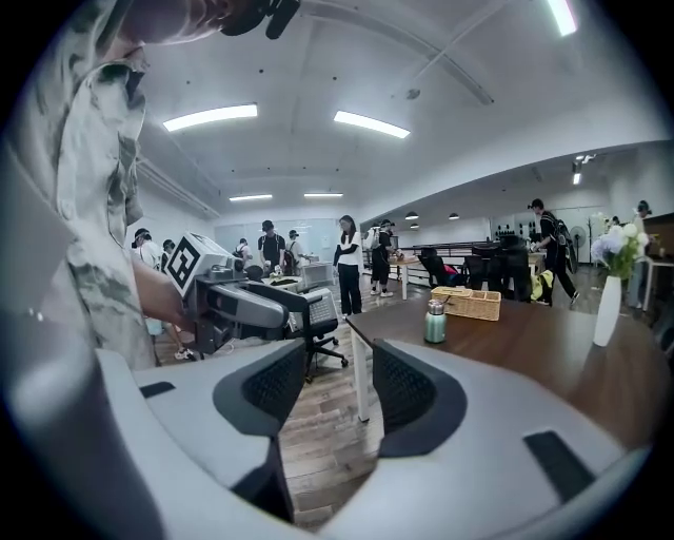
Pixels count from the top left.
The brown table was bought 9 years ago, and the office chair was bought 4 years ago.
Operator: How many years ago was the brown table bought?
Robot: The brown table was bought 9 years ago.
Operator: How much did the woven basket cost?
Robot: The photo can't tell me what the basket cost.
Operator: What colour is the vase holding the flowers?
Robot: White
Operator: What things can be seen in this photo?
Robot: There are several people, tables, an office chair, a bottle, a basket, a vase of flowers and ceiling lights in view.
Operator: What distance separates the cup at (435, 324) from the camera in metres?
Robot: About 0.45 metres
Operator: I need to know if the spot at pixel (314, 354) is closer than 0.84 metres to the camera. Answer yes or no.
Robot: No
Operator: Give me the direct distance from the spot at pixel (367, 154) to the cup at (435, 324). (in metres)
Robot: About 4.04 metres
